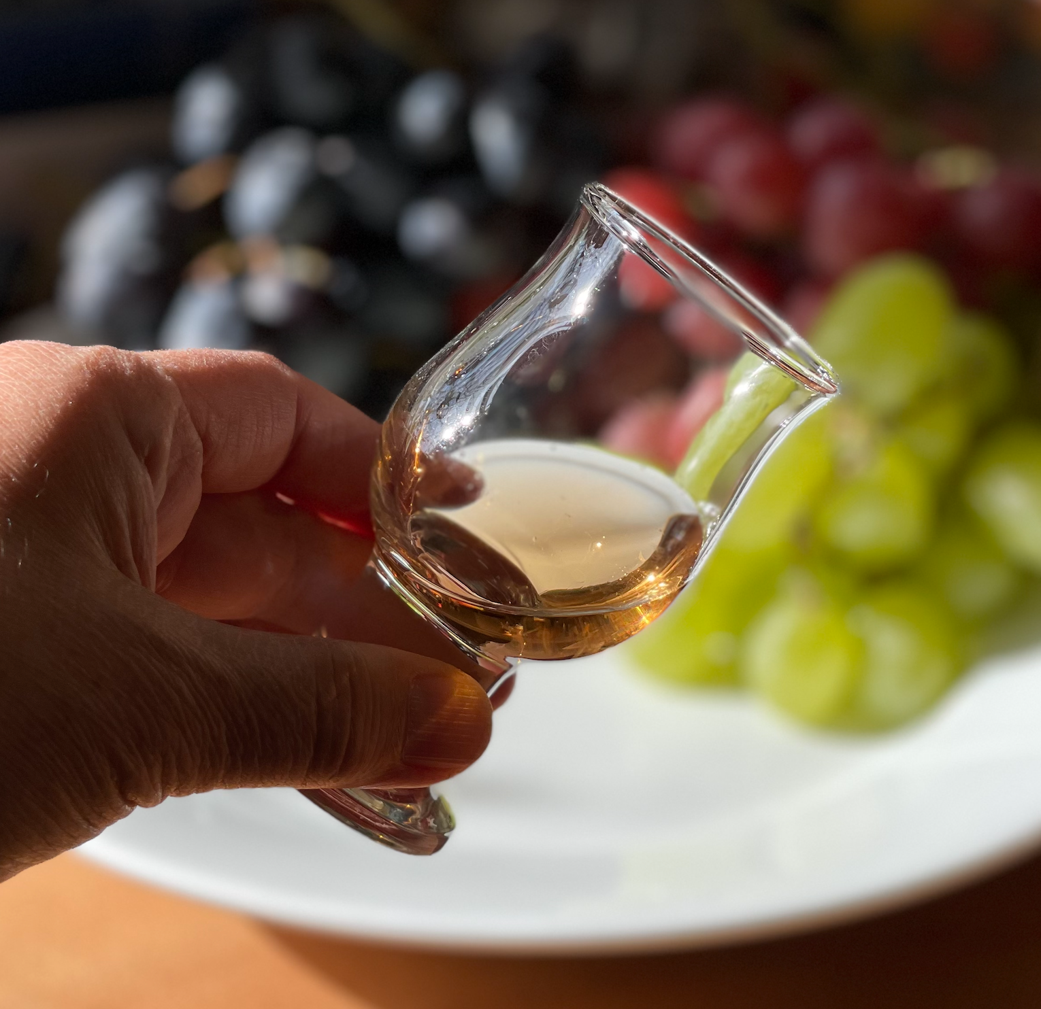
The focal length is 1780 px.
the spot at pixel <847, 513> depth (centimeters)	38.1
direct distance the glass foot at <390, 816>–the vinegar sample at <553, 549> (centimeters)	4.7
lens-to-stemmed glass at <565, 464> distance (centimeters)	28.0
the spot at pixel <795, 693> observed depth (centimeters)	37.5
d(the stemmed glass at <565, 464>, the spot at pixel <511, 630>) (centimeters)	3.2
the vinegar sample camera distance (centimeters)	26.5
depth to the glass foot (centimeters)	26.5
